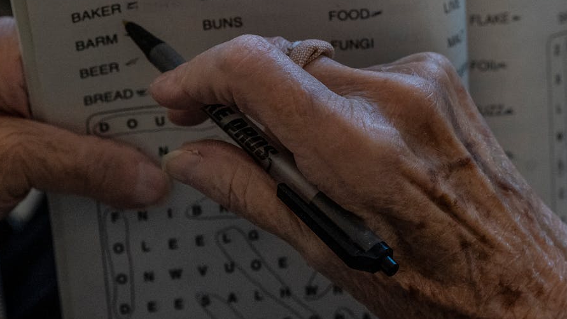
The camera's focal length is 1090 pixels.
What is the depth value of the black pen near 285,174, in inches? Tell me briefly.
Measured from the camera, the black pen near 285,174 is 16.1 in away.
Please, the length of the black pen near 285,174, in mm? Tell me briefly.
The span of the black pen near 285,174 along its longest direction is 135 mm.
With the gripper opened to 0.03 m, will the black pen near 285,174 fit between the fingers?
Yes
